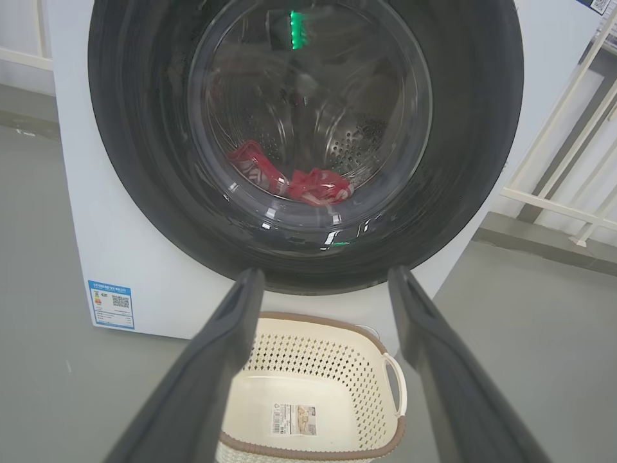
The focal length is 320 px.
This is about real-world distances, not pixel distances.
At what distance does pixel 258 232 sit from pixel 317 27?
0.908ft

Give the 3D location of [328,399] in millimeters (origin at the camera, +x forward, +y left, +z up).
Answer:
(605, -39, -337)

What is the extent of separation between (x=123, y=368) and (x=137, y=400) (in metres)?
0.075

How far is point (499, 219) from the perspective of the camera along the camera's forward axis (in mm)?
1588

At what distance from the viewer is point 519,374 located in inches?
31.00

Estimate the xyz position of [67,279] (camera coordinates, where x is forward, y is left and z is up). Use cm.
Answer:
(70.8, 54.0, -10.8)

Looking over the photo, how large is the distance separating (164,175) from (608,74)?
5.786ft

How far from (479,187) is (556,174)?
144.3 centimetres

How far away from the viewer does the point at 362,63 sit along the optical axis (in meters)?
0.417

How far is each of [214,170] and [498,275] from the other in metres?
1.219

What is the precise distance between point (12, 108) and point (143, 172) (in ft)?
4.349

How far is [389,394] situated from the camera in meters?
0.501

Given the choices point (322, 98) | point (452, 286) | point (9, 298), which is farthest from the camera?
point (452, 286)

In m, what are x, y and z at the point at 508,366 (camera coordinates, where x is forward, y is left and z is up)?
(0.804, -0.551, -0.373)

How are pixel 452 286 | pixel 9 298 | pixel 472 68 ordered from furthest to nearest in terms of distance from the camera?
pixel 452 286
pixel 9 298
pixel 472 68

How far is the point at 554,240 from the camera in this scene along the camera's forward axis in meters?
1.518

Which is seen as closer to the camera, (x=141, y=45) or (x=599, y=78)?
(x=141, y=45)

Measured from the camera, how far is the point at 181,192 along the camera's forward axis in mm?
427

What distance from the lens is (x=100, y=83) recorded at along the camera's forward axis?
0.354 metres

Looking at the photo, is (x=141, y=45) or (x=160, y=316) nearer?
(x=141, y=45)

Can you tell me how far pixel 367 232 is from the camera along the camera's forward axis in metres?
0.466

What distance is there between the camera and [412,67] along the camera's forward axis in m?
0.381
